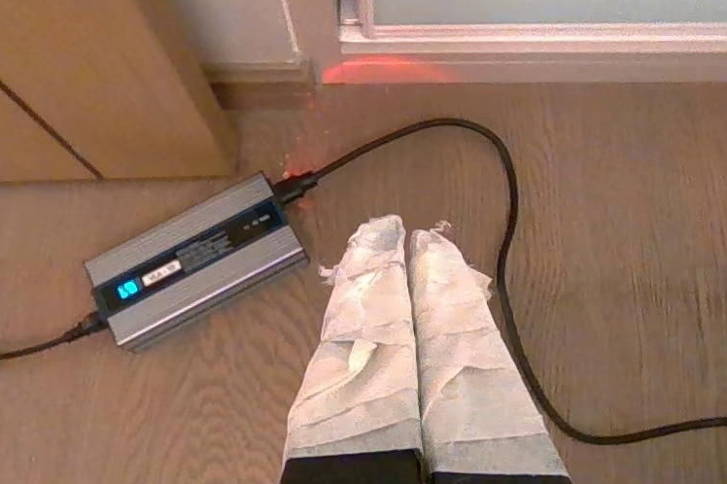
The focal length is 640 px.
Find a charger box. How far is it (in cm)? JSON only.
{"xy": [197, 261], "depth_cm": 68.7}
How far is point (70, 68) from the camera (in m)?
0.535
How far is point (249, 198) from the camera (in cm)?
70.1
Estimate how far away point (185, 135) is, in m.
0.650
